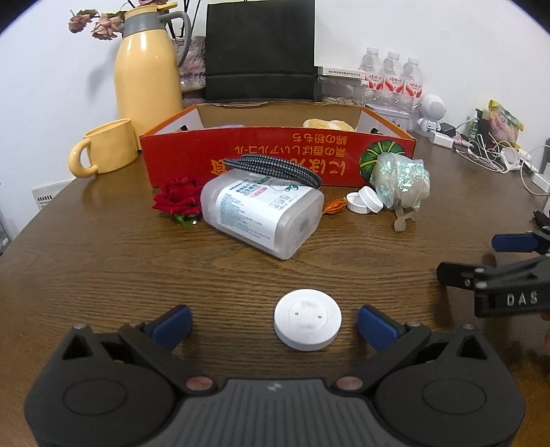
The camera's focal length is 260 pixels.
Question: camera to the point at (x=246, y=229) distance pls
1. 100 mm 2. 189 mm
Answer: 2.

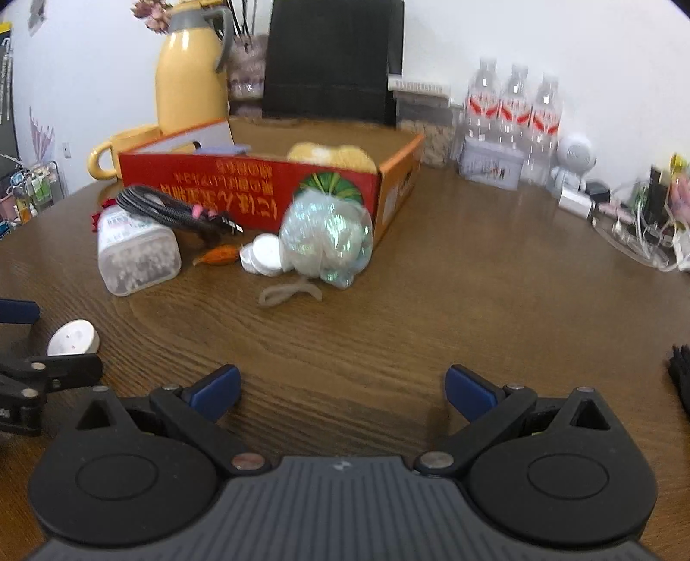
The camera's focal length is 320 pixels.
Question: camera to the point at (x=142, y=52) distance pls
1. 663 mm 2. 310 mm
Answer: 1.

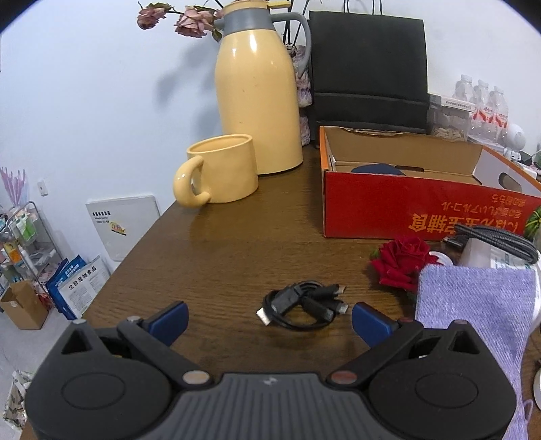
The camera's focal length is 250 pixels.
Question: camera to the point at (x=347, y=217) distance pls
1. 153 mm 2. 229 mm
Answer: 2.

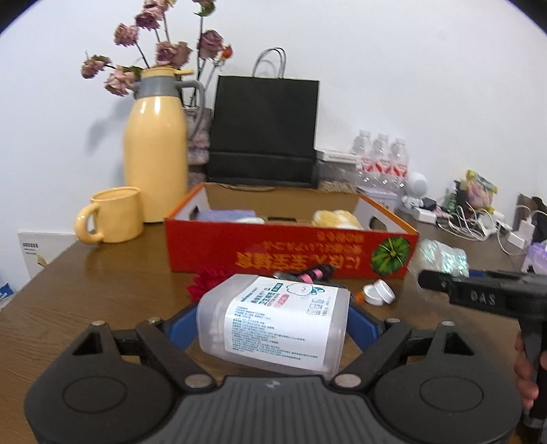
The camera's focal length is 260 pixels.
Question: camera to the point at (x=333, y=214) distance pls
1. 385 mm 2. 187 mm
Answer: 1.

